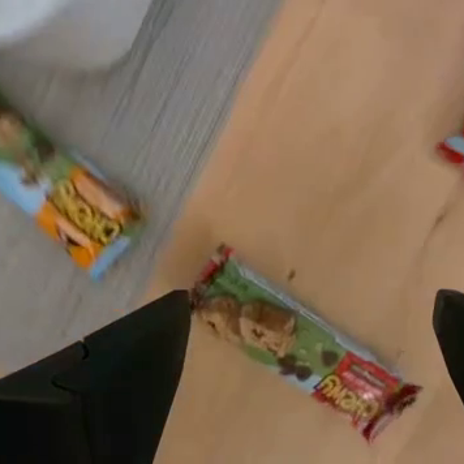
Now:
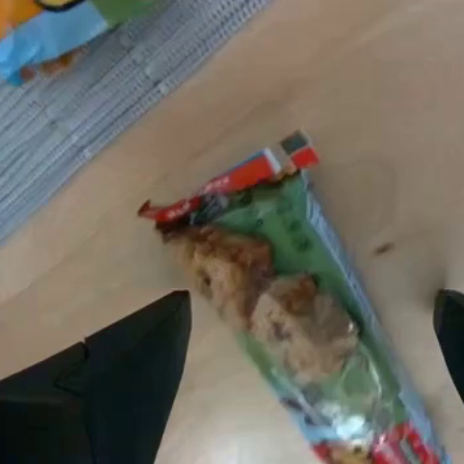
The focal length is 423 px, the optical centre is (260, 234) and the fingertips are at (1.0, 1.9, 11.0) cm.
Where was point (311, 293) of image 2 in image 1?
[260, 308]
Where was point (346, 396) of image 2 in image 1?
[306, 352]
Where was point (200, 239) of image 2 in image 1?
[201, 307]
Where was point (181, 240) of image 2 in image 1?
[194, 311]
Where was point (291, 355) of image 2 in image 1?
[268, 343]
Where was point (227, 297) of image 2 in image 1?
[225, 329]
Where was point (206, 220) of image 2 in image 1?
[200, 298]
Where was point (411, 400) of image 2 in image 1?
[346, 341]
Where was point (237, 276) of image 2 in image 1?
[225, 316]
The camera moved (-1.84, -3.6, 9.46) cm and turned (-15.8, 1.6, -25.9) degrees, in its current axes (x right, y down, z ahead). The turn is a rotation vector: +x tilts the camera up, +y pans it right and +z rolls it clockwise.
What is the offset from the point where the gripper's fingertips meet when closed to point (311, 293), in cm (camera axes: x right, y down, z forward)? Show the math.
In image 1: (260, 308)
Lens distortion: small
Without the rotation = (260, 308) rotated by (15.8, -1.6, 25.9) degrees = (242, 184)
Disparity in y = 184 - 293 = -109 px
Pixels from centre = 184 - 234 = -50 px
Depth = (focal length * move down - pixels from centre * move ahead) / disparity = (423 * (-3.6) - (-50) * 9.46) / (-109) = (-1522.8 - (-473)) / (-109) = -1049.8 / (-109) = 9.6 cm
Right of the camera = (x - centre x) * depth / focal length = (311 - 260) * 9.6 / 423 = 1.2 cm
Down from the camera = (y - centre y) * depth / focal length = (293 - 234) * 9.6 / 423 = 1.3 cm
From the fingertips = (right, down, depth) - fingertips = (1.2, 1.3, 9.6) - (1.0, 1.9, 11.0) = (0.2, -0.6, -1.4) cm
Between the fingers? yes
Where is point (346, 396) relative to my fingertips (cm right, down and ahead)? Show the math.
In image 1: (306, 352)
Lens distortion: small
Without the rotation = (306, 352) rotated by (15.8, -1.6, 25.9) degrees = (264, 241)
Disparity in y = 241 - 396 = -155 px
Pixels from centre = 241 - 234 = 7 px
Depth = (focal length * move down - pixels from centre * move ahead) / disparity = (423 * (-3.6) - 7 * 9.46) / (-155) = (-1522.8 - 66.22) / (-155) = -1589.02 / (-155) = 10.3 cm
Right of the camera = (x - centre x) * depth / focal length = (346 - 260) * 10.3 / 423 = 2.1 cm
Down from the camera = (y - centre y) * depth / focal length = (396 - 234) * 10.3 / 423 = 3.9 cm
From the fingertips = (right, down, depth) - fingertips = (2.1, 3.9, 10.3) - (1.0, 1.9, 11.0) = (1.1, 2.0, -0.7) cm
Between the fingers? maybe
